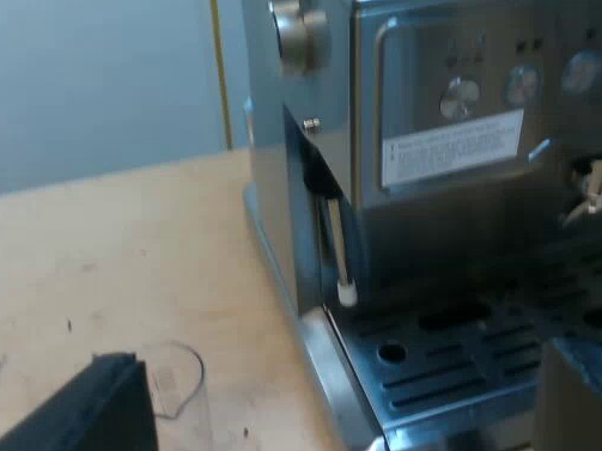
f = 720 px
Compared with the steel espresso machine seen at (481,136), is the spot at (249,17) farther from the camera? Yes
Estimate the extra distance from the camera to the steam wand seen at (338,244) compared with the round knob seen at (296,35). 11.8 cm
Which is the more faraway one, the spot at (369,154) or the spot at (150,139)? The spot at (150,139)
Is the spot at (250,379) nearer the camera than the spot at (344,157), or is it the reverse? The spot at (344,157)
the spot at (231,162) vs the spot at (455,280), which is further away The spot at (231,162)
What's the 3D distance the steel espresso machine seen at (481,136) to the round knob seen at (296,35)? 10.0 cm
